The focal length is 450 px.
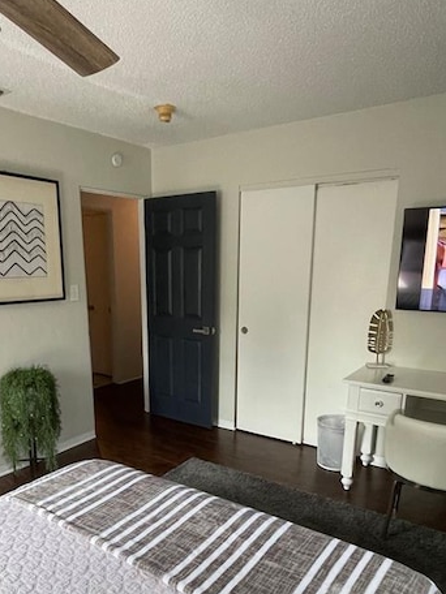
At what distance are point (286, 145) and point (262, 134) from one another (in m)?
0.22

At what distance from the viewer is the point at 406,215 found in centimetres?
310

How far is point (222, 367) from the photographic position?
3948 mm

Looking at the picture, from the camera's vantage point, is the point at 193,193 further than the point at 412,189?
Yes

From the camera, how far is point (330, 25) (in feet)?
7.06

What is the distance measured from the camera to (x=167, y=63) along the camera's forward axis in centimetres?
246

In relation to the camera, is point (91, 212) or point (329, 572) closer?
point (329, 572)

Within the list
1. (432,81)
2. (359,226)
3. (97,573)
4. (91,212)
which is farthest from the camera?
(91,212)

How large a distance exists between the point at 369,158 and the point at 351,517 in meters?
2.31

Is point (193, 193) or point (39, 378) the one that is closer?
point (39, 378)

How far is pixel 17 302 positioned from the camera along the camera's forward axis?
297 cm

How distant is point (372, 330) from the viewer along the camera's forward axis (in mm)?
3132

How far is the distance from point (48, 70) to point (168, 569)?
7.98 ft

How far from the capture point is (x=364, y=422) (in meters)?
2.82

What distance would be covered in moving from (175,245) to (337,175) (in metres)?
1.40

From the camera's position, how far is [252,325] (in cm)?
379

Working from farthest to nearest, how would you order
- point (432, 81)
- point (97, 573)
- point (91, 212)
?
point (91, 212), point (432, 81), point (97, 573)

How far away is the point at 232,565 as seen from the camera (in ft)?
4.07

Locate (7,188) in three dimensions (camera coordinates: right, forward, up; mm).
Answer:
(-1383, 2935, 660)

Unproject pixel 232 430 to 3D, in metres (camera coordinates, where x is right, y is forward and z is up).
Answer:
(0.08, 3.88, -1.21)

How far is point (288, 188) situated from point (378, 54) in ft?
3.99

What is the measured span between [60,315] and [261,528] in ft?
7.84

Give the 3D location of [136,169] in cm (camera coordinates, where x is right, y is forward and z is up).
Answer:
(-75, 403, 102)
